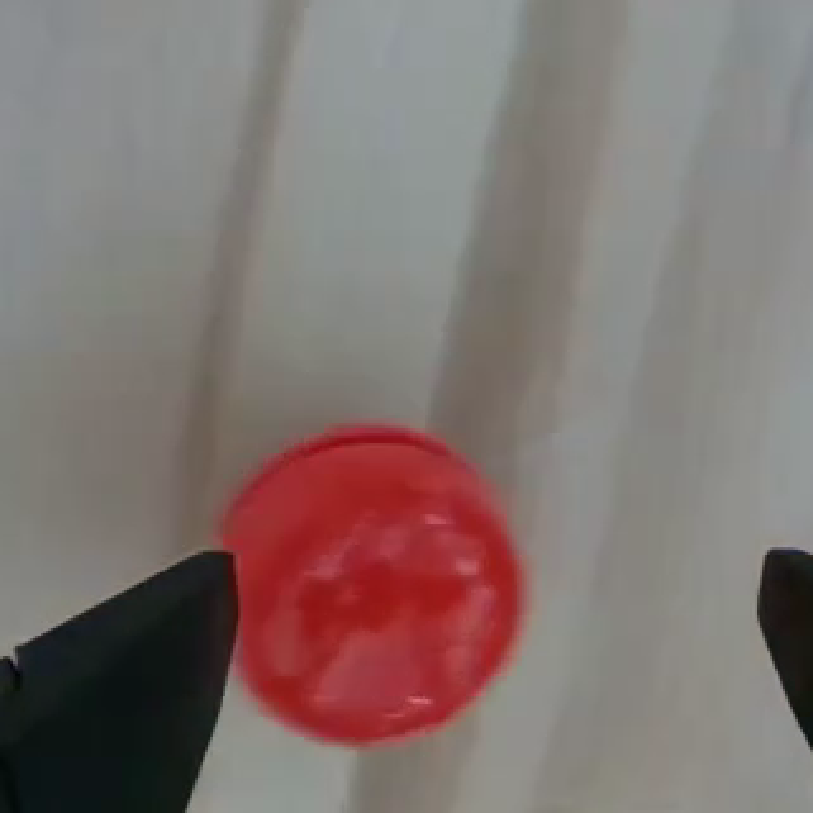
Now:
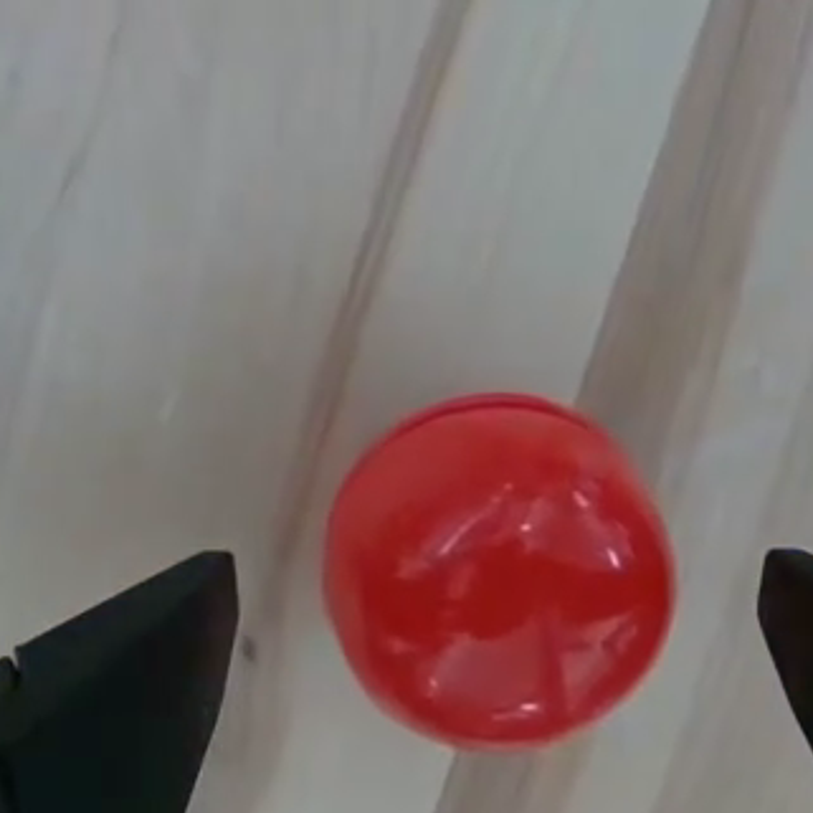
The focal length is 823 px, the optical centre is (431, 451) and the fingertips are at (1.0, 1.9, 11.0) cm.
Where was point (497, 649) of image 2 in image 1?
[376, 659]
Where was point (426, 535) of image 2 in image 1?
[309, 561]
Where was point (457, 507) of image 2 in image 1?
[332, 535]
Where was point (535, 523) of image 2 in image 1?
[397, 546]
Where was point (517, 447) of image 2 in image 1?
[377, 478]
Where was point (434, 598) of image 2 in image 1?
[318, 618]
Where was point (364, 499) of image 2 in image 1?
[254, 528]
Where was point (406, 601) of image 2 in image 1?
[294, 624]
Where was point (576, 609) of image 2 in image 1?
[438, 616]
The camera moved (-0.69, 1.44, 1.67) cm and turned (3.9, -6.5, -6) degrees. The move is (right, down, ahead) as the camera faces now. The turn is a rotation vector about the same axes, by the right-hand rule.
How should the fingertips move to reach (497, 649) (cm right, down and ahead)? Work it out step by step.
In image 1: (376, 659)
Lens distortion: small
Without the rotation = (376, 659) rotated by (-3.9, 6.5, 6) degrees = (444, 717)
Disparity in y = 717 - 649 = 68 px
Pixels from centre = 717 - 451 = 266 px
Depth = (focal length * move down - pixels from centre * move ahead) / disparity = (823 * 1.44 - 266 * 1.67) / 68 = (1185.12 - 444.22) / 68 = 740.9 / 68 = 10.9 cm
Right of the camera = (x - centre x) * depth / focal length = (497 - 431) * 10.9 / 823 = 0.9 cm
Down from the camera = (y - centre y) * depth / focal length = (649 - 451) * 10.9 / 823 = 2.6 cm
From the fingertips = (right, down, depth) - fingertips = (0.9, 2.6, 10.9) - (1.0, 1.9, 11.0) = (-0.1, 0.7, -0.1) cm
If I closed now, would that point be between the fingertips? yes
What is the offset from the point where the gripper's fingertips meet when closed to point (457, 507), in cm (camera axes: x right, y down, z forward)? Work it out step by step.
In image 1: (332, 535)
Lens distortion: small
Without the rotation = (332, 535) rotated by (-3.9, 6.5, 6) degrees = (414, 585)
Disparity in y = 585 - 507 = 78 px
Pixels from centre = 585 - 451 = 134 px
Depth = (focal length * move down - pixels from centre * move ahead) / disparity = (823 * 1.44 - 134 * 1.67) / 78 = (1185.12 - 223.78) / 78 = 961.34 / 78 = 12.3 cm
Right of the camera = (x - centre x) * depth / focal length = (457 - 431) * 12.3 / 823 = 0.4 cm
Down from the camera = (y - centre y) * depth / focal length = (507 - 451) * 12.3 / 823 = 0.8 cm
From the fingertips = (right, down, depth) - fingertips = (0.4, 0.8, 12.3) - (1.0, 1.9, 11.0) = (-0.6, -1.1, 1.3) cm
If I closed now, would that point be between the fingertips? no
